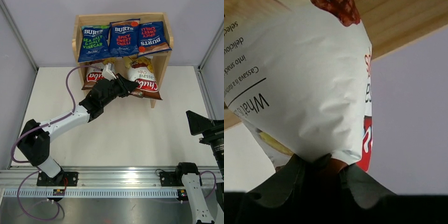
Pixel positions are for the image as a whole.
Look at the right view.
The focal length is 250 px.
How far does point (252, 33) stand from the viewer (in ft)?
0.350

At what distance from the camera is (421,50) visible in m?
0.604

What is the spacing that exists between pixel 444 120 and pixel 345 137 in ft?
1.833

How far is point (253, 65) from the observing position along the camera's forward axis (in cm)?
10.8

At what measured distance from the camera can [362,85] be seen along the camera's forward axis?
0.118m

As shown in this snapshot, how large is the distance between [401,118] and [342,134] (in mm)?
564

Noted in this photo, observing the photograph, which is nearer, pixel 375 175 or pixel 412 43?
pixel 412 43

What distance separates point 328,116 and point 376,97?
57.1 centimetres

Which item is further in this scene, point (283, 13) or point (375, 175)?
point (375, 175)

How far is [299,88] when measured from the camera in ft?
0.348

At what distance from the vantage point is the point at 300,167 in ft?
0.340

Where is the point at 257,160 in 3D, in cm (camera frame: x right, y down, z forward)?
(-15.7, 9.7, 48.2)

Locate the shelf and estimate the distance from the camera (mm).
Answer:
(426, 4), 220 mm

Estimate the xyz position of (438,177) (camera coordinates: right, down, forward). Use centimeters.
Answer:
(26.1, 16.6, 62.5)

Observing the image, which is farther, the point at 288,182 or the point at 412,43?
the point at 412,43

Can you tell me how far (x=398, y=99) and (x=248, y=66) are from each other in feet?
1.868

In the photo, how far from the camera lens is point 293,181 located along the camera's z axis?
8.7cm

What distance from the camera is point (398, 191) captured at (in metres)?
0.675
